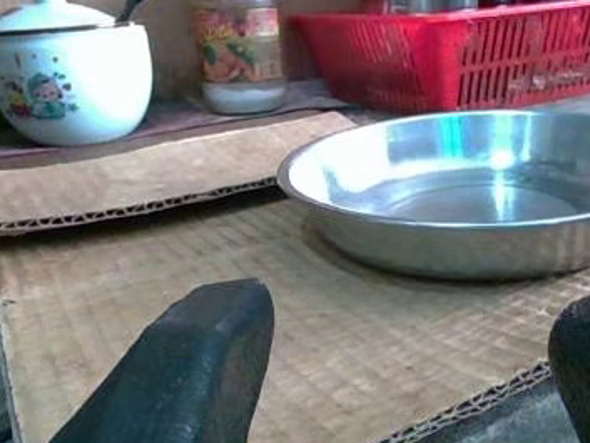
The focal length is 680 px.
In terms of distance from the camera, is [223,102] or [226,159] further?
[223,102]

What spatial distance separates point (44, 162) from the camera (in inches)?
18.37

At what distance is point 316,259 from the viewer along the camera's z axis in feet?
0.855

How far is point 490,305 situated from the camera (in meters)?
0.208

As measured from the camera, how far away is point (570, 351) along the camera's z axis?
9.4cm

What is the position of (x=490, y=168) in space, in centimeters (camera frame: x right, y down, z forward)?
(9.6, -2.6, 32.7)

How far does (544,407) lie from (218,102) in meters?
0.454

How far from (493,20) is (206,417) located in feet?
1.583

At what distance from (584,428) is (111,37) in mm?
458

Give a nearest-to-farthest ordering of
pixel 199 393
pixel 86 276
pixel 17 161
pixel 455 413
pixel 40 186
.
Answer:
pixel 199 393, pixel 455 413, pixel 86 276, pixel 40 186, pixel 17 161

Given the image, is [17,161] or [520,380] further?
[17,161]

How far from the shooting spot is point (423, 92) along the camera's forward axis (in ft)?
1.700

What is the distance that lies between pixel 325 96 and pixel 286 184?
0.399 m

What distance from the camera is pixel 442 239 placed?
20.9cm

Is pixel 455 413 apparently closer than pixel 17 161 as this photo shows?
Yes

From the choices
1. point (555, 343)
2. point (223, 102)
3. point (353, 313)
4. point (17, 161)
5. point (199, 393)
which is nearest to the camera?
point (199, 393)

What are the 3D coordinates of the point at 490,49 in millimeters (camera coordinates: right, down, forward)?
(148, -130, 507)

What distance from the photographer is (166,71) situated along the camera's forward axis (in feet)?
2.056

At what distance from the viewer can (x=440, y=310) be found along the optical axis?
0.687 ft

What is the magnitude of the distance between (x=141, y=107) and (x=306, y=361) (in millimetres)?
381

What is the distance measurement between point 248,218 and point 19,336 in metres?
0.121

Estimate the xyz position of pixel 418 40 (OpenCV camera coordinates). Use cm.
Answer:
(9.0, -13.0, 49.1)

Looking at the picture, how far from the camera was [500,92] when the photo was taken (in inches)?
20.97
